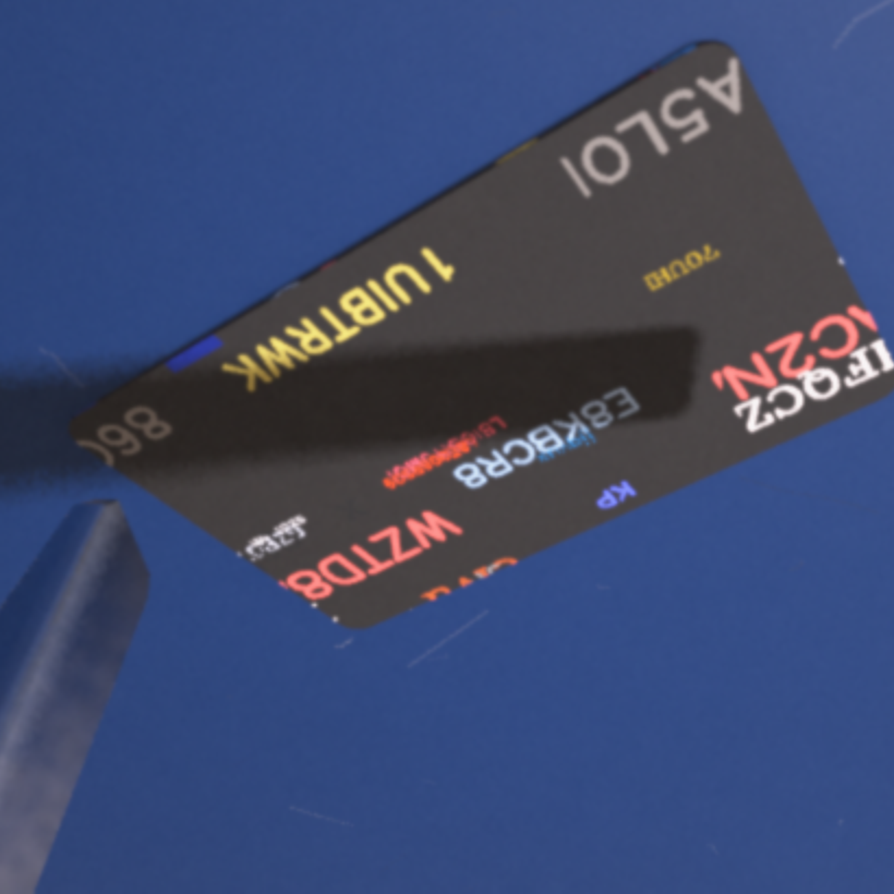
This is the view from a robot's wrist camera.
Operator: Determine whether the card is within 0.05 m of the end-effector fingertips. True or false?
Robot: true
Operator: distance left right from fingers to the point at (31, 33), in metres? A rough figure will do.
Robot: left by 0.04 m
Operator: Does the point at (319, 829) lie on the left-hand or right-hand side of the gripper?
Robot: left
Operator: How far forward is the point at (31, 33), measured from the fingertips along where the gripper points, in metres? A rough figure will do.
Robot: 0.02 m
